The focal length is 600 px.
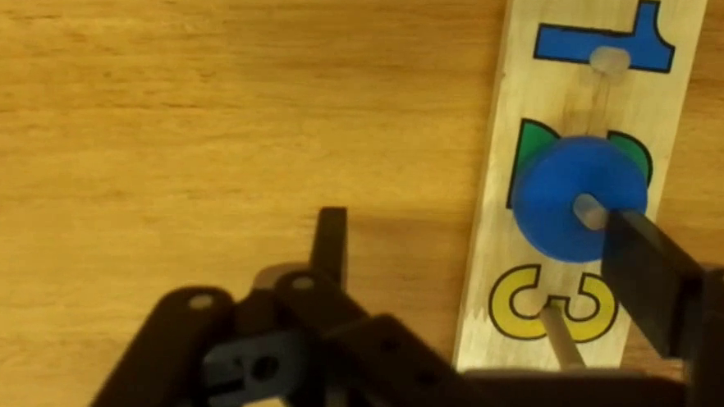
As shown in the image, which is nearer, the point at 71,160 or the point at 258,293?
the point at 258,293

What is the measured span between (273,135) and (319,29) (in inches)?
1.45

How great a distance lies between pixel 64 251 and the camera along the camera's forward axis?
0.211 metres

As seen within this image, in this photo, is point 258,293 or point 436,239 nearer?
point 258,293

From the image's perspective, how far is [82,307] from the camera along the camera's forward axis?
0.218 metres

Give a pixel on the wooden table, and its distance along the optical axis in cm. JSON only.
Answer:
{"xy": [93, 118], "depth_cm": 19.6}

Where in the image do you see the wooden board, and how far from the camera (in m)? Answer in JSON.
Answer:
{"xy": [546, 90], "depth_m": 0.180}

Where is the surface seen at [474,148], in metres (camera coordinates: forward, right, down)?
(0.192, 0.036, -0.018)

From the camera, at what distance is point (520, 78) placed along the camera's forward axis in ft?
0.590

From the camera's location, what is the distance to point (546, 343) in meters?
0.206

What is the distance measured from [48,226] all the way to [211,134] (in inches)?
2.64

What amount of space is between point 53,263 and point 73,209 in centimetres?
2.2

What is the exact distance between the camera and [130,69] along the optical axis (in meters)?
0.190

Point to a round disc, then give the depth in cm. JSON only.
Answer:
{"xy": [546, 189], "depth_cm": 17.8}

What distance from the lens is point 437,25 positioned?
180mm

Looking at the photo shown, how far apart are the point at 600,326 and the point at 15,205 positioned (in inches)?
7.95

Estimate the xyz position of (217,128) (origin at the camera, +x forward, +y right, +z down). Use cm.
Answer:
(19.4, -4.7, -2.4)

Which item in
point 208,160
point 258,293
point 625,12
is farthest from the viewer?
point 208,160

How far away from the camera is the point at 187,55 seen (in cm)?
18.7

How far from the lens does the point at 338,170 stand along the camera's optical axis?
0.645 ft
